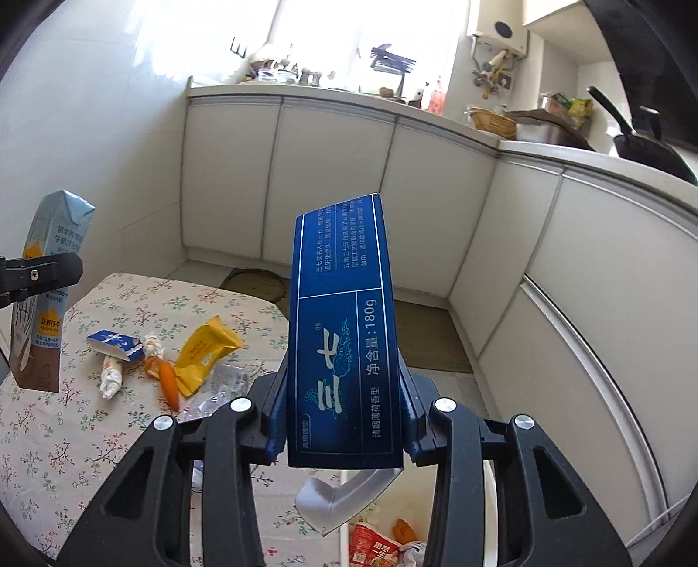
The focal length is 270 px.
Operator: the dark blue toothpaste box at (349, 332) how wide
Report lengths in inches. Tell me briefly.
Robot: Around 1.5in, I'd say.
Operator: I need the actual distance from the dark blue toothpaste box at (349, 332) to the round mat at (258, 284), not the on-screen one. Report lengths in inches. Answer in a sentence.
Robot: I'd say 40.9in.
Operator: Work out whether the yellow wrapper at (205, 351) or the round mat at (258, 284) is the more distant one. Answer in a sentence.
Robot: I think the round mat.
Operator: If you measured straight from the small blue box at (116, 345) to the carrot at (169, 384) with a ruler, what would you get in inches? Tell me briefly.
Robot: 4.6in or so.
